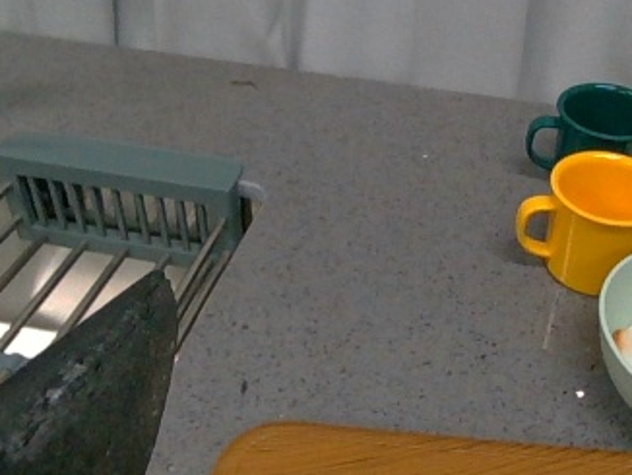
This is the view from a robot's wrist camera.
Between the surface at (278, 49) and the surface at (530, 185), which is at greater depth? The surface at (278, 49)
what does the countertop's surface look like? grey with dark speckles
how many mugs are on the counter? two mugs
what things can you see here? a yellow mug, a dark green mug, part of a pale bowl, a grey-green rack over a sink, and the edge of something wooden on a grey counter.
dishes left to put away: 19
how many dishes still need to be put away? 19 dishes
